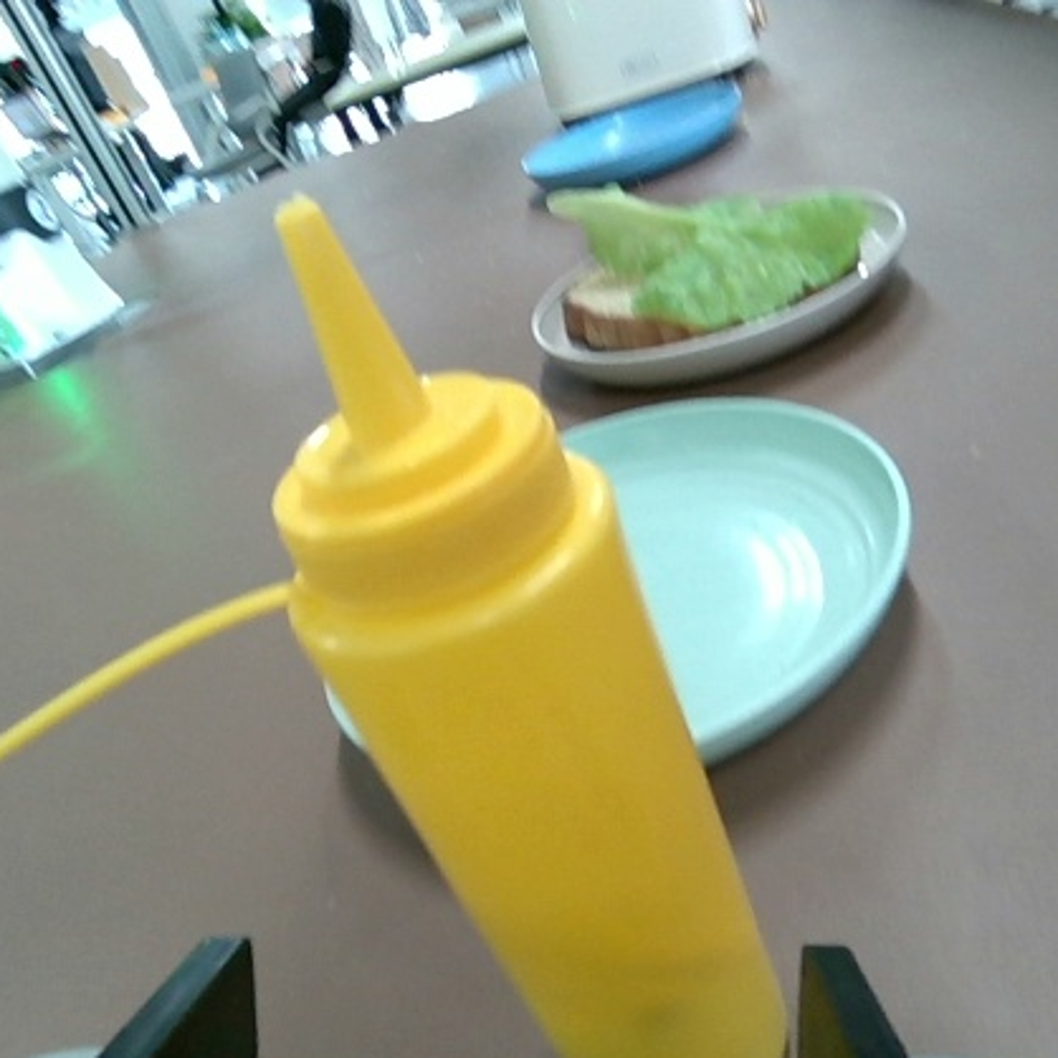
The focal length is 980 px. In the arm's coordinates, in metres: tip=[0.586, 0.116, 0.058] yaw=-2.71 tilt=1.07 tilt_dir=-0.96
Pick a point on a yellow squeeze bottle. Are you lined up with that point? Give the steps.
Yellow squeeze bottle: pixel (520, 758)
Going straight down, the gripper lands at: (536, 968)
Gap right in the picture ≈ 0.017 m
Gap up in the picture ≈ -0.003 m
Picture right, in the arm's axes = (cos(yaw), sin(yaw)) = (cos(-2.71), sin(-2.71)) = (-0.908, -0.418)
Picture up, in the arm's axes = (-sin(yaw), cos(yaw)) = (0.418, -0.908)
Move = gap right × picture right + gap up × picture up = 0.017 × (-0.908, -0.418) + (-0.003) × (0.418, -0.908) = (-0.017, -0.004) m
Goal = tip + move = (0.586, 0.116) + (-0.017, -0.004) = (0.569, 0.112) m
Length of the move = √((-0.017)² + (-0.004)²) = 0.017 m
Lined up (within 0.02 m)? 0.017 < 0.02, so yes
